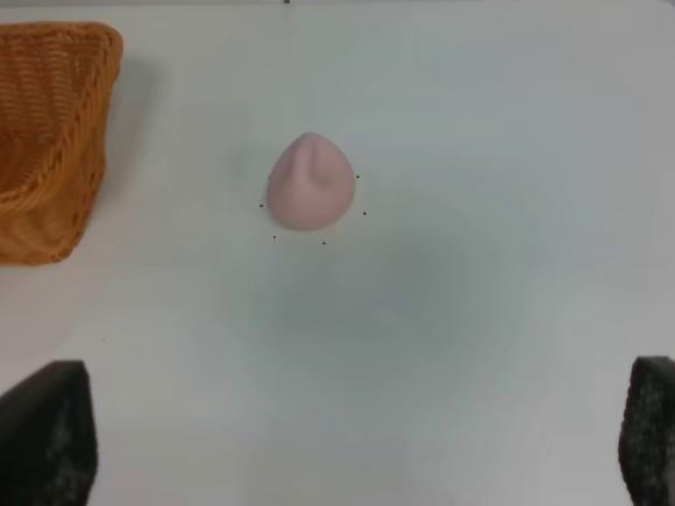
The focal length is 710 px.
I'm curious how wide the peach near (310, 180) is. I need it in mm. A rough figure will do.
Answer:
58 millimetres
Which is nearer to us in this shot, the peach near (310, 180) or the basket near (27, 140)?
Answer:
the peach
